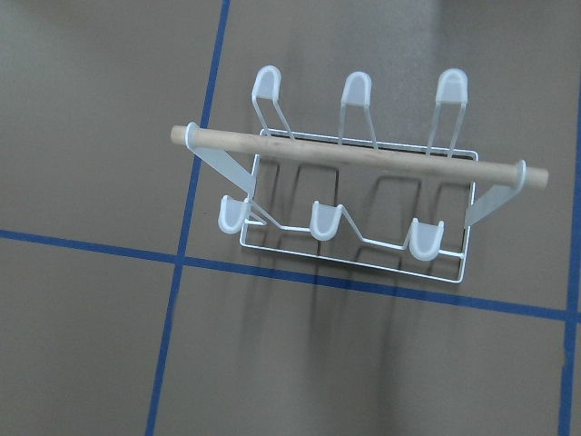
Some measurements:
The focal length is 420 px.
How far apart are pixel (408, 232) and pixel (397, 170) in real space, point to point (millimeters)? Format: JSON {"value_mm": 168}
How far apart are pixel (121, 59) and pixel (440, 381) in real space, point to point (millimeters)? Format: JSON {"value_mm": 522}
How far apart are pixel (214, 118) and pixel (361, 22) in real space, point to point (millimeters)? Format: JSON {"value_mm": 200}
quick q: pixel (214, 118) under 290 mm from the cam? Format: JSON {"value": false}
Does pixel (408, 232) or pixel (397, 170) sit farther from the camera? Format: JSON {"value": "pixel (408, 232)"}
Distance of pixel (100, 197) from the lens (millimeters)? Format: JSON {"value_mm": 508}
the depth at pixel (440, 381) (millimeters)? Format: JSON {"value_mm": 404}
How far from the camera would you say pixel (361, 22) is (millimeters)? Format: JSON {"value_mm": 473}
